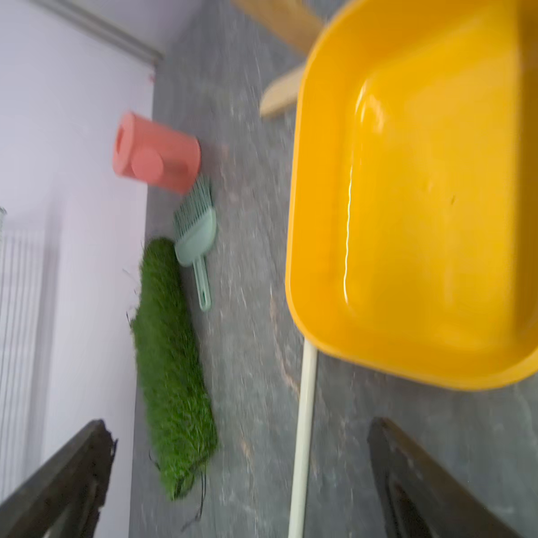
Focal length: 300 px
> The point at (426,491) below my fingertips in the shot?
Yes.
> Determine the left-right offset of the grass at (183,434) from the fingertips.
About 6.6 centimetres to the left, I think.
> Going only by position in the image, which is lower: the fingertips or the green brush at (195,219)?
In the image, the fingertips appear lower than the green brush at (195,219).
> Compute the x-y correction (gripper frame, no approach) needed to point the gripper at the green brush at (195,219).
Move 6.2 centimetres to the left and 7.3 centimetres down.
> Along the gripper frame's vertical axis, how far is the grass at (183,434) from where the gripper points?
The gripper's vertical error to the grass at (183,434), expressed in its own frame, is 27.5 centimetres down.
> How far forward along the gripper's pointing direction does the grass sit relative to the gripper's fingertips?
It's 19.7 centimetres.
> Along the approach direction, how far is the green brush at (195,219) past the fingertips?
About 41.0 centimetres.
